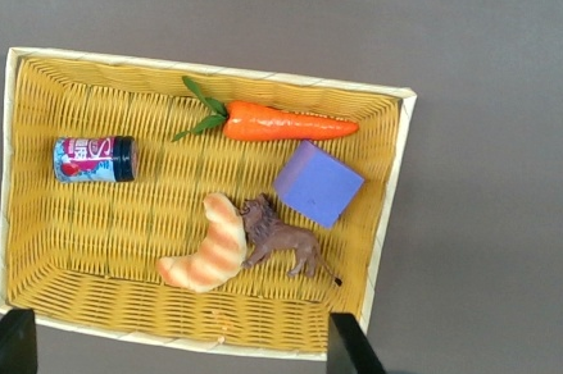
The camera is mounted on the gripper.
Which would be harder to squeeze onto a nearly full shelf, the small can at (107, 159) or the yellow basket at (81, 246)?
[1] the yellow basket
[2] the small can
[1]
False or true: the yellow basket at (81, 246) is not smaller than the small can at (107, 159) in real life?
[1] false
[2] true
[2]
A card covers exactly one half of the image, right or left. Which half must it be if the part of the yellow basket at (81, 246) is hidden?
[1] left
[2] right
[1]
